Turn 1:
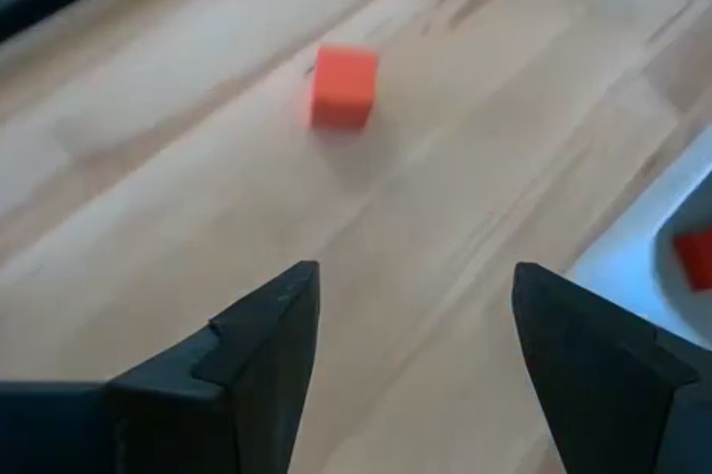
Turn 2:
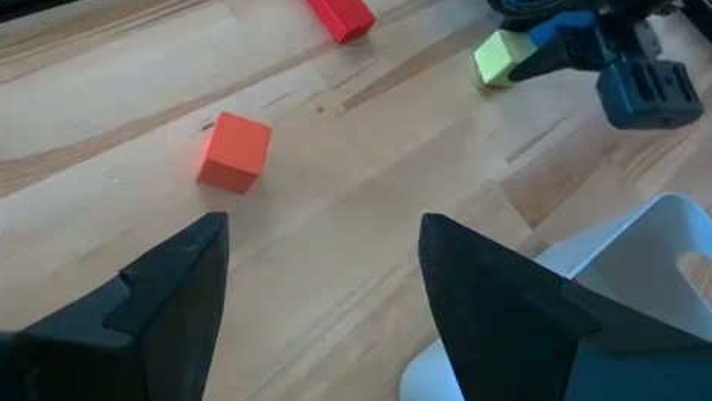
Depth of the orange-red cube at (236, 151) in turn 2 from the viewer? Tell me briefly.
Roughly 10.1 inches.
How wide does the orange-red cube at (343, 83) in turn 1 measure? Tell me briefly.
About 1.2 inches across.
